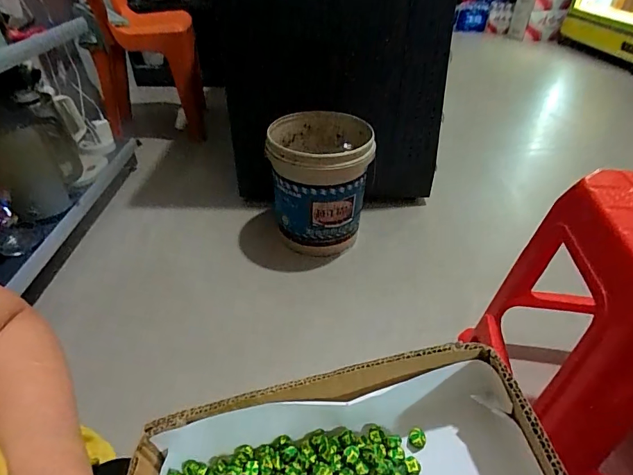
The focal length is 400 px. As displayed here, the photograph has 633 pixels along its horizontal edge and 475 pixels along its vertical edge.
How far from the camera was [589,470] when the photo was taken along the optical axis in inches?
21.57

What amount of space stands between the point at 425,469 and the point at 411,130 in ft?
3.260

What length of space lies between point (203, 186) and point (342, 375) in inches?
58.16

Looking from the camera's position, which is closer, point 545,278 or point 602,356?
point 602,356

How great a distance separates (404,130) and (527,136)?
3.036ft

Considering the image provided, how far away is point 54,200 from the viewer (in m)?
1.075

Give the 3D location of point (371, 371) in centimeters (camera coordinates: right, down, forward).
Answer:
(4.2, 10.2, 30.6)

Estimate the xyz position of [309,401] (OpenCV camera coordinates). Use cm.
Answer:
(-0.6, 12.7, 31.1)

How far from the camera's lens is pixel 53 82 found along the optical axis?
144.6 cm

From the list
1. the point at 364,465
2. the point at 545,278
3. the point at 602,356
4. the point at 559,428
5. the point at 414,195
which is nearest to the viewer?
the point at 364,465

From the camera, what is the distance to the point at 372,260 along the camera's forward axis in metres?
1.126

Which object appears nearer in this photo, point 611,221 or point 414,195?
point 611,221

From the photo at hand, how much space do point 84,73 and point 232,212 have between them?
99.8 cm

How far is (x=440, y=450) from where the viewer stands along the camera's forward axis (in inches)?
12.03

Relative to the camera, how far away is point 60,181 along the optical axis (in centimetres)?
109.5

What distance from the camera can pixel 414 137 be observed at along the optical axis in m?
1.168

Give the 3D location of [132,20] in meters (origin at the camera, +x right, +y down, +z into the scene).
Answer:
(-0.721, -0.849, 1.532)

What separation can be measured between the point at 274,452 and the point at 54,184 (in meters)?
1.074

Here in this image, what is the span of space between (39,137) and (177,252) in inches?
18.19

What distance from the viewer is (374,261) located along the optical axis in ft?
3.690

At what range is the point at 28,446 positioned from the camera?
213 mm

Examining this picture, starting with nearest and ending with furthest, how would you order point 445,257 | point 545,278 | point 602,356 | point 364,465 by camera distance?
point 364,465 < point 602,356 < point 545,278 < point 445,257

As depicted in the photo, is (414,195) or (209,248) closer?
(209,248)
